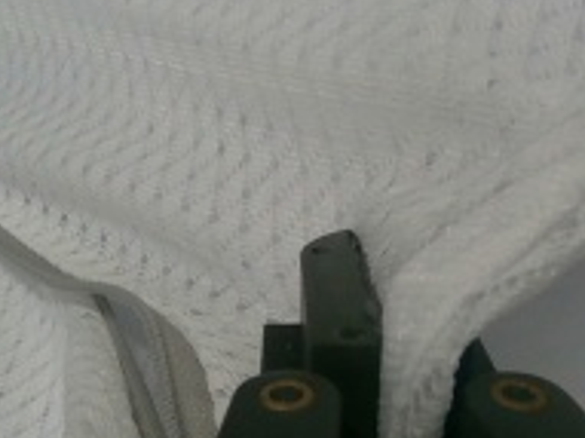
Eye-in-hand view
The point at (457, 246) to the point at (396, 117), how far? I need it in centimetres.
6.1 centimetres

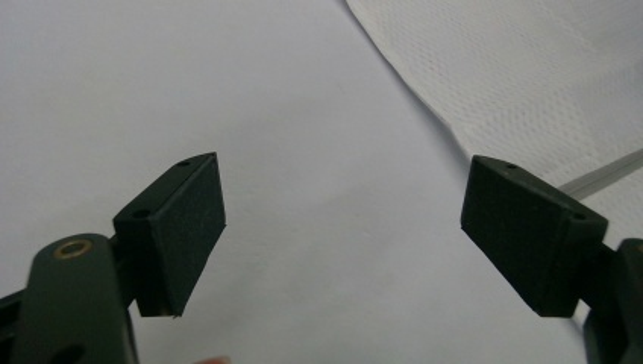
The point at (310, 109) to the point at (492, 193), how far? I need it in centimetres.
12.9 centimetres

